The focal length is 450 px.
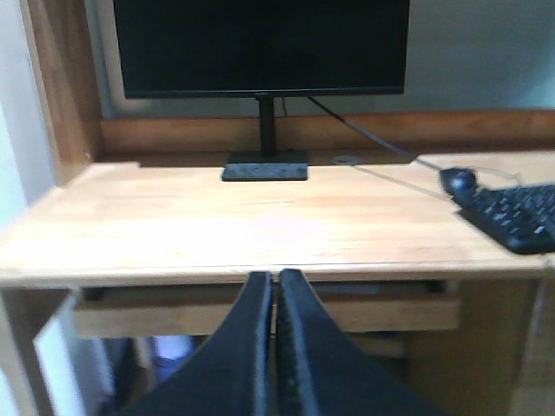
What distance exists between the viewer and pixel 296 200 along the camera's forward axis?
2.520 feet

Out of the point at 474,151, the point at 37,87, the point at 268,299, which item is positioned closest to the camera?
the point at 268,299

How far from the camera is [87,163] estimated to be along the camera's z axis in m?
0.94

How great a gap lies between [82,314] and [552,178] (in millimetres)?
821

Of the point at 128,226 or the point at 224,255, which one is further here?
the point at 128,226

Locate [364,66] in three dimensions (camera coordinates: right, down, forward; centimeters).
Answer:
(15.8, -25.7, 81.2)

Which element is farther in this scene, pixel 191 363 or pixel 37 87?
pixel 37 87

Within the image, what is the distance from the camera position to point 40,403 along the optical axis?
2.339ft

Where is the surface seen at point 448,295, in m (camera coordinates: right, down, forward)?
(0.226, 0.116, 0.609)

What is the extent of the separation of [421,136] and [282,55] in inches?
15.78

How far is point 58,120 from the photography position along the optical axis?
82.6 cm

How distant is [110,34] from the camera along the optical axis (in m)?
1.01

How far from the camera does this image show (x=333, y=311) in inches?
24.03

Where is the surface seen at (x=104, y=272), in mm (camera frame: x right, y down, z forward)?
(-221, 81, 582)

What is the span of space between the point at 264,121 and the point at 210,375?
0.90m

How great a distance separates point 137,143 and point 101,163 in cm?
9.4

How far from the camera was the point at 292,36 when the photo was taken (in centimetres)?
79.9

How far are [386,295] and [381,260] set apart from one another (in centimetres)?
5.8

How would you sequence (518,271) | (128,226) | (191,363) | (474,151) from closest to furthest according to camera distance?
(191,363) < (518,271) < (128,226) < (474,151)

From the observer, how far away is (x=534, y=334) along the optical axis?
62.5cm

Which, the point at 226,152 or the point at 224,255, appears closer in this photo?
the point at 224,255

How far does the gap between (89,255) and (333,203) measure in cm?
37.8

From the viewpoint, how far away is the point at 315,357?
78 millimetres
